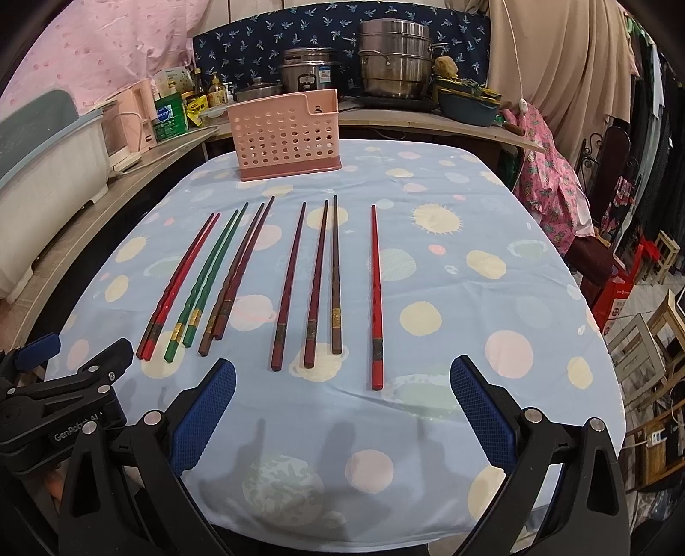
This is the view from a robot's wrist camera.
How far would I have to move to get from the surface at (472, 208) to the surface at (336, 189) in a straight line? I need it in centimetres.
20

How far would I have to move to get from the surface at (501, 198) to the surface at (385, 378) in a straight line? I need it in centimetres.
36

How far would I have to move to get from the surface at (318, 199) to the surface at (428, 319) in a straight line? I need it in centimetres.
23

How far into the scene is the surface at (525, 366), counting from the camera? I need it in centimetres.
17

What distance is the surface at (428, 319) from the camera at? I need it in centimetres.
21

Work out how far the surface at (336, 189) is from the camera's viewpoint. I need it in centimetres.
37

